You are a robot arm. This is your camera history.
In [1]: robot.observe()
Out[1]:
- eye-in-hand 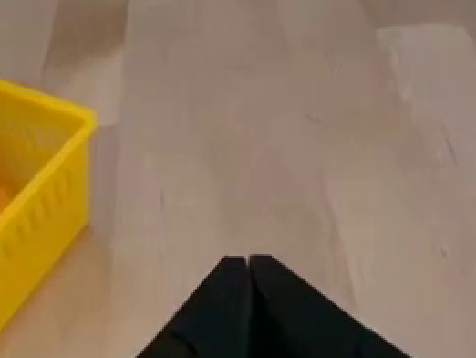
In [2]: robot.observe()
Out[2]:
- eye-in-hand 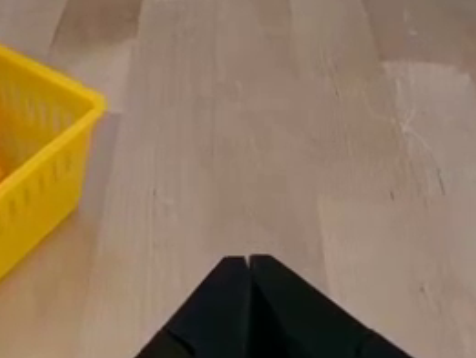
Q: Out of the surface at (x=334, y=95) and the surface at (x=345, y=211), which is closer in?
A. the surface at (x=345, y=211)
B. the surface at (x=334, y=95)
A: A
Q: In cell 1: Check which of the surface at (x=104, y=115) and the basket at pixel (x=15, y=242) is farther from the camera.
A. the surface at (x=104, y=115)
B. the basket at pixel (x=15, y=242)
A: A
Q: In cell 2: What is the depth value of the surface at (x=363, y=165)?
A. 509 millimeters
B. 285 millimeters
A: B
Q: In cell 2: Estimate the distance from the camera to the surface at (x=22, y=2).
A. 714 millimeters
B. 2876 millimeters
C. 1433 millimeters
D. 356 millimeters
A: D
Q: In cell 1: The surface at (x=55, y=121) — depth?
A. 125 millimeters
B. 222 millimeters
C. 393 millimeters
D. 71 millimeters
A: B
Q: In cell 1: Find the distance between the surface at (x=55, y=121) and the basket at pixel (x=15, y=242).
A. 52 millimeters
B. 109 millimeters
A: A
